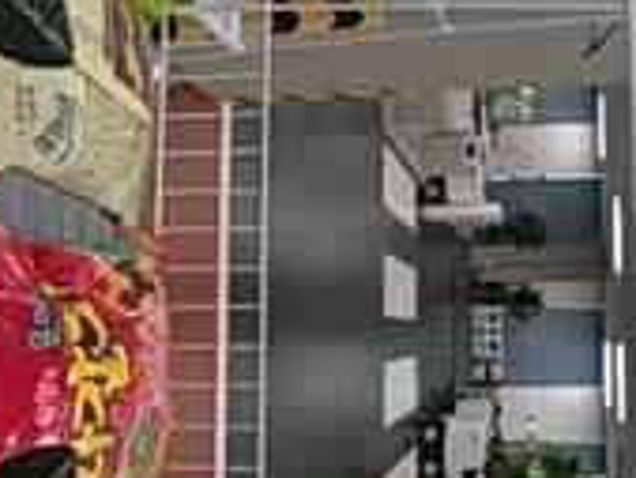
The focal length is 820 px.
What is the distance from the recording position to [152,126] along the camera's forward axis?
509mm

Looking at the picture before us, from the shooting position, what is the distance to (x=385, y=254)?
7668mm

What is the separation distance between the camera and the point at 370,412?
23.069 ft

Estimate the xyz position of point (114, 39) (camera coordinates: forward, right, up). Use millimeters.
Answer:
(448, -107, 106)

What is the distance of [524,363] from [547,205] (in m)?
2.27

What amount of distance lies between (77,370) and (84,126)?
0.370 ft

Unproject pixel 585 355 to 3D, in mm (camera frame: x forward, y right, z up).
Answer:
(11218, 3779, -1647)

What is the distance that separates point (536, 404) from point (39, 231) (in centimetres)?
1145.8

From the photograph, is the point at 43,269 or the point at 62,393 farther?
the point at 43,269

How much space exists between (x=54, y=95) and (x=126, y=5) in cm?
16.8

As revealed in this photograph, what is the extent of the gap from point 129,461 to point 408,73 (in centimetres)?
265.2

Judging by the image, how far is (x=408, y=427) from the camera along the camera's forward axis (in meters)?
8.40

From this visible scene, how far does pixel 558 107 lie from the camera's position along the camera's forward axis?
9.16 m

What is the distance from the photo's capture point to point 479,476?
8932 mm

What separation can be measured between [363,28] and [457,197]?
7.34 m

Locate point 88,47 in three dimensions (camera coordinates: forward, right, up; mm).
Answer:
(402, -108, 91)

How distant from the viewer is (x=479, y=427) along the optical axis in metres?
8.89

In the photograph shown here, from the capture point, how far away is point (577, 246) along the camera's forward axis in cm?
1135.7

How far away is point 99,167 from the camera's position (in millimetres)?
420
